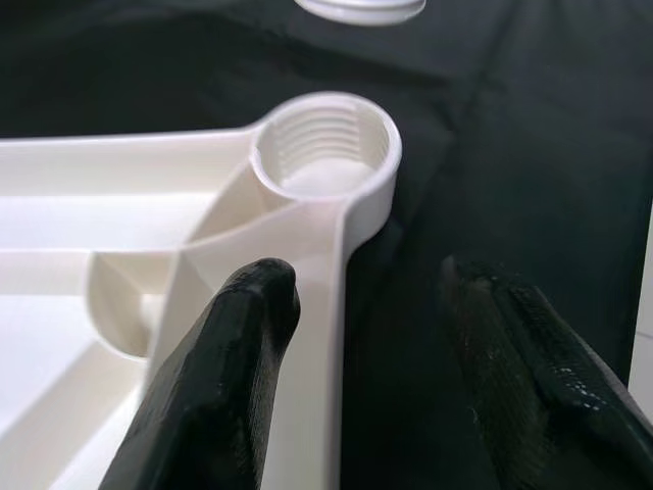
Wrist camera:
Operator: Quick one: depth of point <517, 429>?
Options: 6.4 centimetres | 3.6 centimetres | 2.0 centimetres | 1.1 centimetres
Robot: 6.4 centimetres
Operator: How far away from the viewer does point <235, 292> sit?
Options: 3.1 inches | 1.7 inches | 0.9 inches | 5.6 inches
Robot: 3.1 inches
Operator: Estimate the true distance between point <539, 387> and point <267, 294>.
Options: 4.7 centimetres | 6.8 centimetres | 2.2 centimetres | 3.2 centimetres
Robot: 4.7 centimetres
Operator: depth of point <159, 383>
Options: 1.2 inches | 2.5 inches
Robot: 2.5 inches
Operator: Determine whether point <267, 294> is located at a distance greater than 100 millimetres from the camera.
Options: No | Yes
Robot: No
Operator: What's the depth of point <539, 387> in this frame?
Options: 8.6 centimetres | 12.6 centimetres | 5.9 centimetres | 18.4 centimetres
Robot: 5.9 centimetres
